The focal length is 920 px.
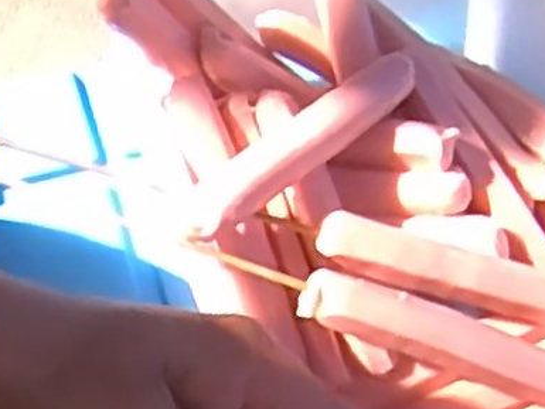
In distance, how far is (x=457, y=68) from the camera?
43.1 centimetres

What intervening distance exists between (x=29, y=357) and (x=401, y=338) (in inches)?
6.77

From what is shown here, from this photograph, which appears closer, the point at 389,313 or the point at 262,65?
the point at 389,313

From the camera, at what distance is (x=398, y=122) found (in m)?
0.382

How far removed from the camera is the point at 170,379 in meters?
0.213

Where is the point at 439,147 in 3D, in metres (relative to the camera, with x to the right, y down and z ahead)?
(0.067, -0.023, 0.378)

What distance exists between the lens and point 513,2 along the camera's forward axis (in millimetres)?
431

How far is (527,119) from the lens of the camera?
1.363ft

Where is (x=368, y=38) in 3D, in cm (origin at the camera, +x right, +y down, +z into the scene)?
(4.2, -7.3, 41.1)

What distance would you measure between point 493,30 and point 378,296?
6.52 inches

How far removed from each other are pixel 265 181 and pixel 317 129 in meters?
0.033

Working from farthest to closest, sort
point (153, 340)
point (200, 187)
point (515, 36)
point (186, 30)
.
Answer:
point (515, 36)
point (186, 30)
point (200, 187)
point (153, 340)

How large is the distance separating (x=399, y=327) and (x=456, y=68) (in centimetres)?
14.2

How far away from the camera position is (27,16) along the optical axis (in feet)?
3.051

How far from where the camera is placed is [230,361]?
0.721 ft

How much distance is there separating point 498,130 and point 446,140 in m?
0.047

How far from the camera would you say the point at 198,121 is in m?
0.371

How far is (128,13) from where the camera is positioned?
34.9cm

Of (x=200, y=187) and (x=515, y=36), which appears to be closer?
(x=200, y=187)

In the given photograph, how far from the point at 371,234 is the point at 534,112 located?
0.111 meters

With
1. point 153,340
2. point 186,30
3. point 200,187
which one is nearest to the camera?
point 153,340

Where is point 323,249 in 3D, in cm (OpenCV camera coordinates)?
(1.9, 1.7, 35.3)

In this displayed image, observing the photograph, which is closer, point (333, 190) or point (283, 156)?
point (283, 156)
